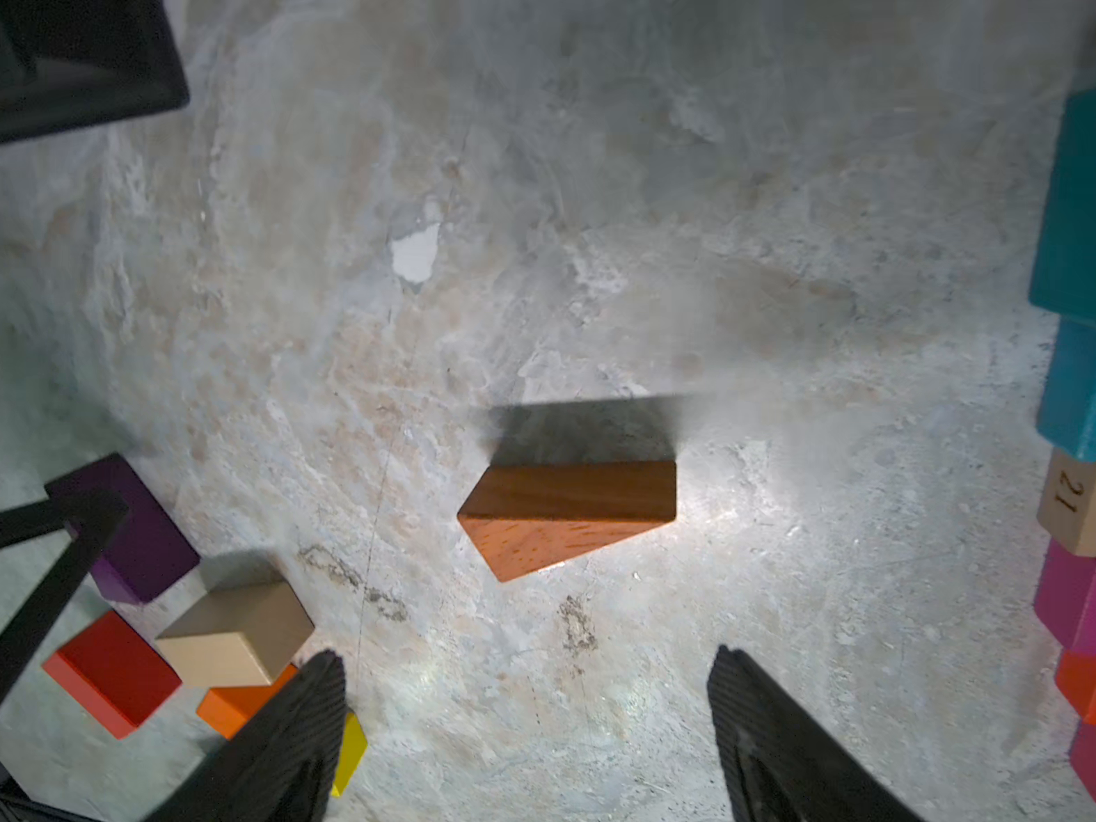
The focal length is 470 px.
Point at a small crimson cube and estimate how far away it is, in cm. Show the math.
Position in the image: (109, 668)
Opposite edges: (76, 636), (152, 713)
Size in the image = √((152 - 76)² + (713 - 636)²) = 108 px
Real size ≈ 5.7 cm
Depth = focal length × real size / size in the image = 470 × 5.7 / 108 = 24.8 cm
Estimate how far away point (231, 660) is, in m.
0.206
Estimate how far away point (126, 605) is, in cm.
25.3
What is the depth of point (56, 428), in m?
0.210
